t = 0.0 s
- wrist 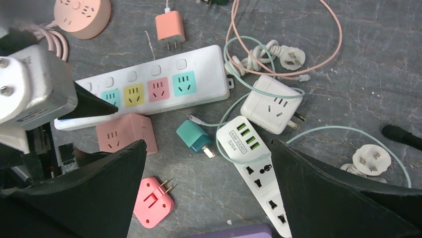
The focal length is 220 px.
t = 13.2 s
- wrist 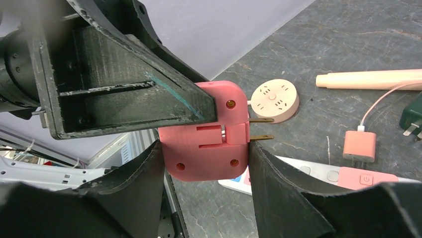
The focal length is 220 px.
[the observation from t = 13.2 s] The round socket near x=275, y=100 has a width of 9.7 cm.
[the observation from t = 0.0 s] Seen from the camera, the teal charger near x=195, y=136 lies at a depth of 29.2 cm.
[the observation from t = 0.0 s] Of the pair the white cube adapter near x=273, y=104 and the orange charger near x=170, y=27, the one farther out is the orange charger.
